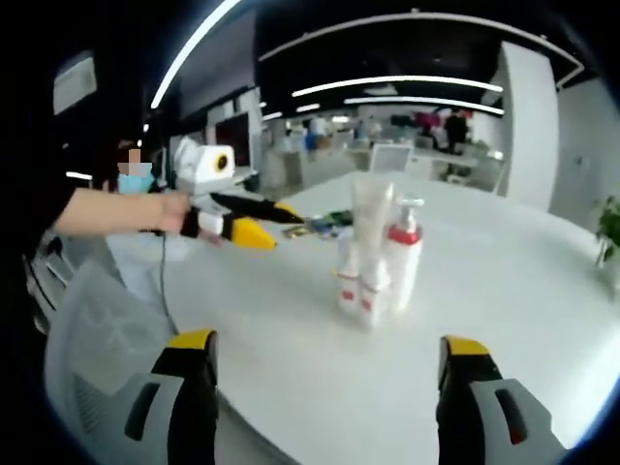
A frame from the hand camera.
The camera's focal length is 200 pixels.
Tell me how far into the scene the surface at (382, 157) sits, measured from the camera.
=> 1.69 m from the camera.
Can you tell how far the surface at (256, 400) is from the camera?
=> Estimated at 0.18 m.
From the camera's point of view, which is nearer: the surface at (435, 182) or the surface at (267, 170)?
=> The surface at (435, 182) is nearer the lens.
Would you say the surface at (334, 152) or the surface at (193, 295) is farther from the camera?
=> Looks like the surface at (334, 152).
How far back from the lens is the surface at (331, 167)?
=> About 2.80 m from the camera.
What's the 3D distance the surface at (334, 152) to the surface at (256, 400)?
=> Close to 2.88 m.
